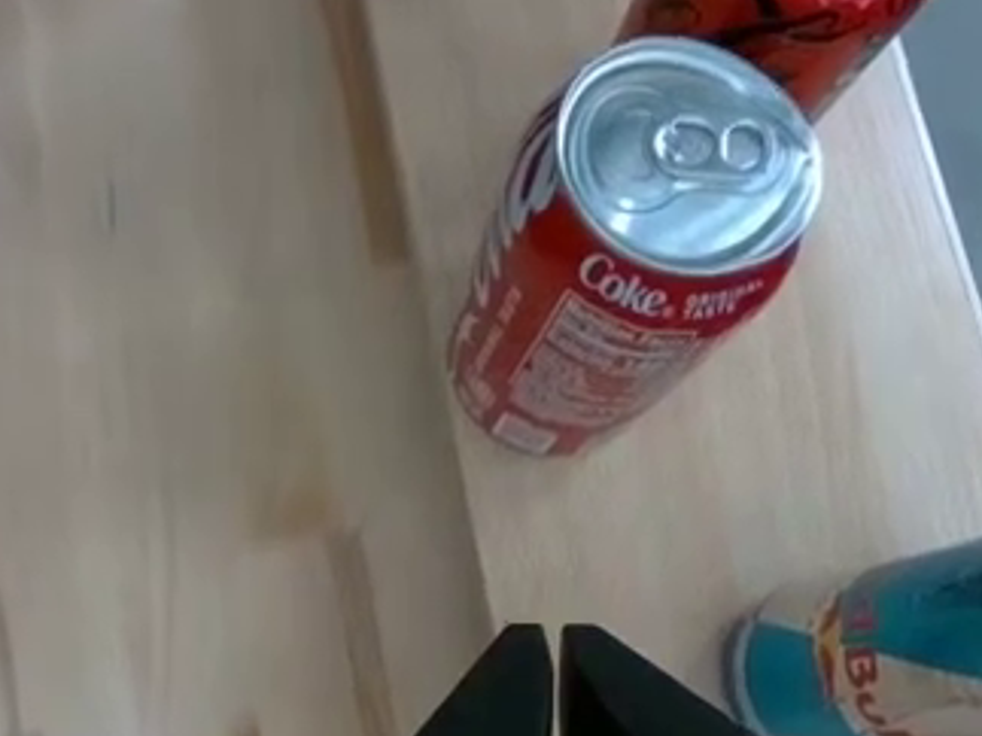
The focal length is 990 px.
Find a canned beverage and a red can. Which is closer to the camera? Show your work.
Canned beverage: pixel (661, 193), depth: about 19.4 cm
Red can: pixel (804, 16), depth: about 23.2 cm
Compare the depths: 19.4 < 23.2
Closer to the camera: canned beverage
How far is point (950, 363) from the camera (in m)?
0.347
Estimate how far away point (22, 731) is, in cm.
30.5
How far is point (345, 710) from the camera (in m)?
0.325
